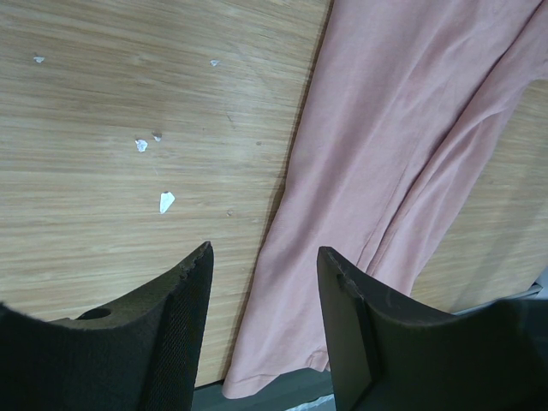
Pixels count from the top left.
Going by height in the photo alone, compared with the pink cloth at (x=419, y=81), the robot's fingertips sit lower.
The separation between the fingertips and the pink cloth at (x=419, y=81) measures 18.7 cm.
